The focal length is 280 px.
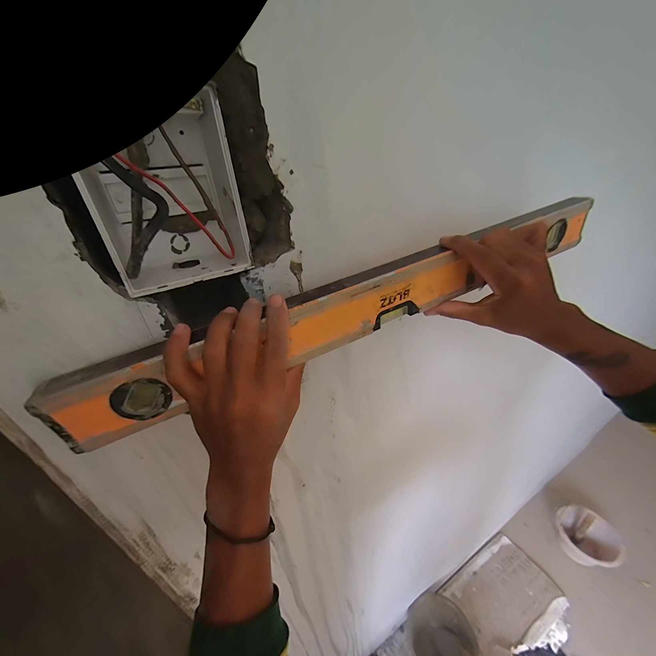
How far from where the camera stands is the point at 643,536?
127.5 centimetres

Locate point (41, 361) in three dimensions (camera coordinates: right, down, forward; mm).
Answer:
(-214, 25, 206)

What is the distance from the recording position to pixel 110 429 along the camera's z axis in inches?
8.73

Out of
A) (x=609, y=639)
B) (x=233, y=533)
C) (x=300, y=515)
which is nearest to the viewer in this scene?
(x=233, y=533)

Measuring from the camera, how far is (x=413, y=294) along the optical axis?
29.5 cm

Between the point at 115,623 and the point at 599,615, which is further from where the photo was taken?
the point at 599,615

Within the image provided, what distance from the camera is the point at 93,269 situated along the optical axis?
197 millimetres

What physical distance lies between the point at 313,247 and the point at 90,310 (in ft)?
0.63

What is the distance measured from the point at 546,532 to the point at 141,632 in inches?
67.19

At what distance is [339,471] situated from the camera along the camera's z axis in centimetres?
47.6

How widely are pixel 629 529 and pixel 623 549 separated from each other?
320mm

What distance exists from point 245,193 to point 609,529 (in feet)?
6.09

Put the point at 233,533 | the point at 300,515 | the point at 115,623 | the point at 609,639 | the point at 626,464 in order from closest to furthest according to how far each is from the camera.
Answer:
the point at 233,533, the point at 115,623, the point at 300,515, the point at 609,639, the point at 626,464

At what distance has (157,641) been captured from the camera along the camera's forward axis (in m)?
0.30

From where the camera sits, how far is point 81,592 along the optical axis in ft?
0.78

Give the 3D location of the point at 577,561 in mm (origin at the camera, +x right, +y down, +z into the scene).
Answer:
(1066, 1001, 1182)

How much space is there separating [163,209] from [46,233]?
71 millimetres

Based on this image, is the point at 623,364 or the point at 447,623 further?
the point at 447,623

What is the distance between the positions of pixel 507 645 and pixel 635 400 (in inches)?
54.48

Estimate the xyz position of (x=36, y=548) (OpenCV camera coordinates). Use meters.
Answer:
(-0.218, 0.165, 0.207)

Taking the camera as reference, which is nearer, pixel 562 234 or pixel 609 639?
pixel 562 234

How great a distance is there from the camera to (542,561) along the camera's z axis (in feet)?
4.03

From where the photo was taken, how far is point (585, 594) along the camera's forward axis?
1122 mm
